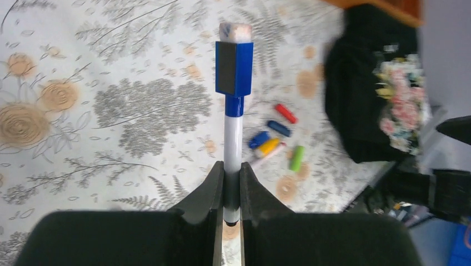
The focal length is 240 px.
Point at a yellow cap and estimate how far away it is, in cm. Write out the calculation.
Location: (267, 147)
Endpoints: (256, 156), (278, 138)
Size in pixels = √((278 − 256)² + (156 − 138)²) = 28 px
Real size ≈ 4.2 cm
Distance from the camera = focal length × real size / size in pixels = 240 × 4.2 / 28 = 36.0 cm
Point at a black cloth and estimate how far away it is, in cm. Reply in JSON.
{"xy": [373, 31], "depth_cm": 41.4}
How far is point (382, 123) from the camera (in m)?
0.464
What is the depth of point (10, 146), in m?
0.212
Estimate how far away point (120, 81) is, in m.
0.256
